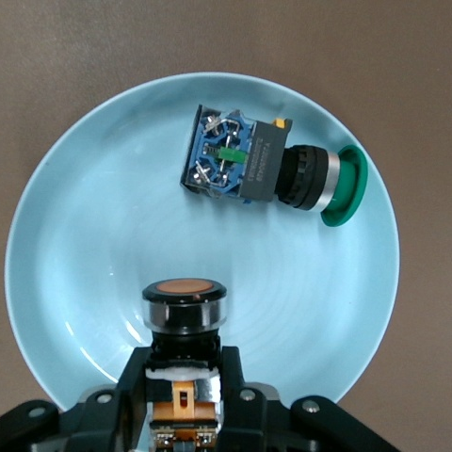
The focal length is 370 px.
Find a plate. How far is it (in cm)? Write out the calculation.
Pixel: (106, 225)
Opposite edges: (8, 243), (397, 235)
Size in the image = sqrt((397 - 8)^2 + (243 - 235)^2) = 389 px
Actual size ≈ 17.8 cm
Distance from the camera = focal length * actual size / size in the image = 370 * 17.8 / 389 = 16.9 cm
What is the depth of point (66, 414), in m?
0.117
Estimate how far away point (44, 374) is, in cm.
16.5
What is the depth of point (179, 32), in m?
0.169
